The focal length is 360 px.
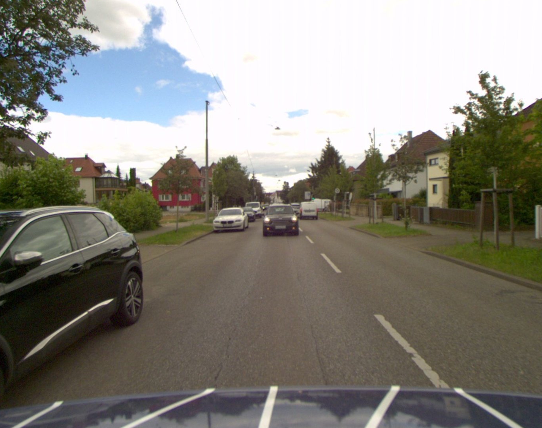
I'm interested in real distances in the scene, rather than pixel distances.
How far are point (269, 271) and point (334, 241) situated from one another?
7127 millimetres

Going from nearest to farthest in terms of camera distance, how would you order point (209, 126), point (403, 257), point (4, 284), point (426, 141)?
point (4, 284) → point (403, 257) → point (209, 126) → point (426, 141)

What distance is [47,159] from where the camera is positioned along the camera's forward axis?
17.2 m

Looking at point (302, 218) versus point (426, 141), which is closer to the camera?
point (302, 218)

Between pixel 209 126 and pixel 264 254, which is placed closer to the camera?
pixel 264 254

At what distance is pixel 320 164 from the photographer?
78.1 metres

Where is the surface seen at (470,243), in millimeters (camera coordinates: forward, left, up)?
(13243, -7369, -1093)

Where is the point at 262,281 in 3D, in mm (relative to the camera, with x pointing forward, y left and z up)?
(7661, 176, -1437)

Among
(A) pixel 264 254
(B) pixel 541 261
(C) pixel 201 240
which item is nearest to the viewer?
(B) pixel 541 261

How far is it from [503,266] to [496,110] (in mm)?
4240

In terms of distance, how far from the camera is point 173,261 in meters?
11.6

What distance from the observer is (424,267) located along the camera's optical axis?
9.51m

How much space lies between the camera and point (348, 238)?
56.6 feet

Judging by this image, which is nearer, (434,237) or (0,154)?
(0,154)

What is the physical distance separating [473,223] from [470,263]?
836 cm

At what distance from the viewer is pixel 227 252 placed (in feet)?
42.4

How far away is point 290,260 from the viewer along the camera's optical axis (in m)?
10.3

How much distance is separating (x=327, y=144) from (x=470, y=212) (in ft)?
208

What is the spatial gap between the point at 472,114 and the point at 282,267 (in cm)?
673

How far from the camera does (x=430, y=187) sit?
3995 cm

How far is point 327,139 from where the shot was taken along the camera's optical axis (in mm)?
78316

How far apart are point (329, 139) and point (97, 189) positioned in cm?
5243

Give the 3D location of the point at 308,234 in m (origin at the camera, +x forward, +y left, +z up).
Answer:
(19.07, -2.00, -1.09)
